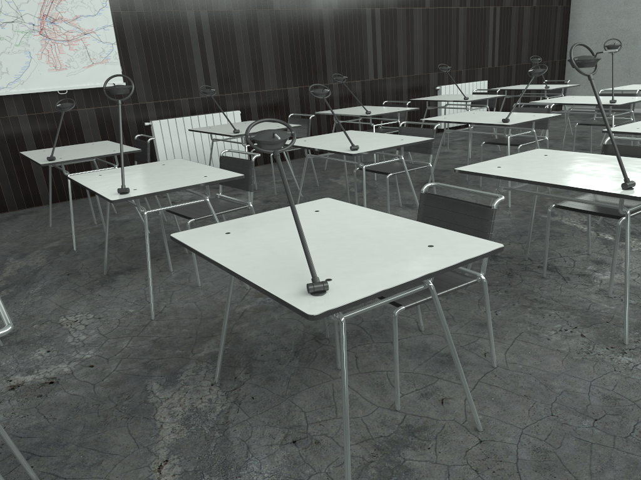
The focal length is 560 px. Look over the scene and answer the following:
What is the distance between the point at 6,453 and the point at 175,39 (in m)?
4.93

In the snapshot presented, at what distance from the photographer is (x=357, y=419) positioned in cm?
197

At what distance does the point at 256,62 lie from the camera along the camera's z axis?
6.50m

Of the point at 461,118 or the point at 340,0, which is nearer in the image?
the point at 461,118

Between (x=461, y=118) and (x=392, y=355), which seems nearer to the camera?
(x=392, y=355)

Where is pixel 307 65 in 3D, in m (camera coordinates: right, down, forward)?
(-0.16, -2.17, 6.91)

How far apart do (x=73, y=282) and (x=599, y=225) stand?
346cm

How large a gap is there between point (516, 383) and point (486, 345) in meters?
0.29

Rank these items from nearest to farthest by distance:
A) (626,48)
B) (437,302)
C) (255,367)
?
(437,302)
(255,367)
(626,48)

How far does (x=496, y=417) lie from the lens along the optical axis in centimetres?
193

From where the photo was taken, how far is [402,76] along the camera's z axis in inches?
309

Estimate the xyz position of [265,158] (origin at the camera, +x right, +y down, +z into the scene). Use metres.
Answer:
(-0.68, -1.01, 6.85)

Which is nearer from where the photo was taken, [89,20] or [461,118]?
[461,118]

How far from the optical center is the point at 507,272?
311 cm

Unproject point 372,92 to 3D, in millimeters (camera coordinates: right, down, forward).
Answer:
(716, -2018, 7599)

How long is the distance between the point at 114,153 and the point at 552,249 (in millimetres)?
3058

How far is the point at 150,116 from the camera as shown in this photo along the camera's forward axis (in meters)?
5.92

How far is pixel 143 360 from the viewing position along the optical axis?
2454mm

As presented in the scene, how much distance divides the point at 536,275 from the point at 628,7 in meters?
8.05

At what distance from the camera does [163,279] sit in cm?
337

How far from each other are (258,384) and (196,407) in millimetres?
255

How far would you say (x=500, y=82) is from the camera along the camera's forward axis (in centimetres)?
908

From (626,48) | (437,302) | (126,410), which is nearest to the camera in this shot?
(437,302)
